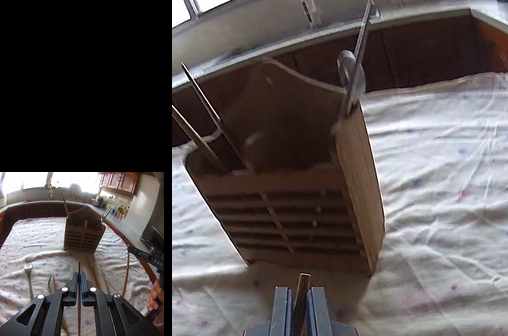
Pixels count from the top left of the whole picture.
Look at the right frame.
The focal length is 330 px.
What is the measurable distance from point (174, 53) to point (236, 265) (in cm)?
200.0

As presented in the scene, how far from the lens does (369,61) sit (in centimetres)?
123.7

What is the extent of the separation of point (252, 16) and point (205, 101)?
65.23 inches

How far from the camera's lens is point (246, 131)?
0.302 meters

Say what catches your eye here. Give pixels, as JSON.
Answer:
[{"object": "wooden chopstick", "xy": [302, 291]}]

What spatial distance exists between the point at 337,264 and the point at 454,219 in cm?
12.3

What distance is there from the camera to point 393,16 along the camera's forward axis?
1186mm

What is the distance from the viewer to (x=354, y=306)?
25.9 centimetres

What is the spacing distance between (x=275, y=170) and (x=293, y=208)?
3.6cm

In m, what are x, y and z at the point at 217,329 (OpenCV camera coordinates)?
(-0.111, 0.147, 0.265)

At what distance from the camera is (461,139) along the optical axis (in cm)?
42.8

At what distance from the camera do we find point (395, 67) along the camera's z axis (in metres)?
1.236

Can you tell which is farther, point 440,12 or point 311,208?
point 440,12

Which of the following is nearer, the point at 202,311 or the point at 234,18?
the point at 202,311

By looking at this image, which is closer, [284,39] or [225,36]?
[284,39]

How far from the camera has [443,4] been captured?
3.989 feet

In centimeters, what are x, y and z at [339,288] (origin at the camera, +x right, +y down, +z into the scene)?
(0.1, 10.5, 27.9)

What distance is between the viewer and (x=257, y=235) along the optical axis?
0.299 m
